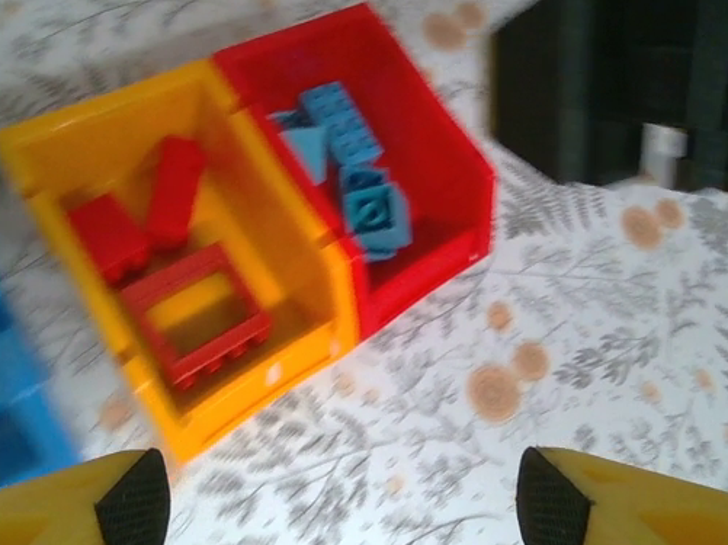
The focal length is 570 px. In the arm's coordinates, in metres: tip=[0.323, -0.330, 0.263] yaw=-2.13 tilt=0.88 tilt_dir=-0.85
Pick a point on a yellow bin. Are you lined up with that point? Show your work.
Yellow bin: pixel (95, 159)
Going straight down, the gripper lands at: (198, 491)
Error right in the image ≈ -0.073 m
Error up in the image ≈ 0.171 m
Image right, in the arm's axes = (cos(yaw), sin(yaw)) = (cos(-2.13), sin(-2.13)) = (-0.531, -0.848)
Image up, in the arm's axes = (-sin(yaw), cos(yaw)) = (0.848, -0.531)
Move = error right * image right + error up * image up = -0.073 * (-0.531, -0.848) + 0.171 * (0.848, -0.531) = (0.184, -0.029) m
Goal = tip + move = (0.323, -0.330) + (0.184, -0.029) = (0.507, -0.359) m
Distance to move = sqrt(0.184^2 + (-0.029)^2) = 0.186 m
Lined up (within 0.02 m)? 0.186 >= 0.02, so no
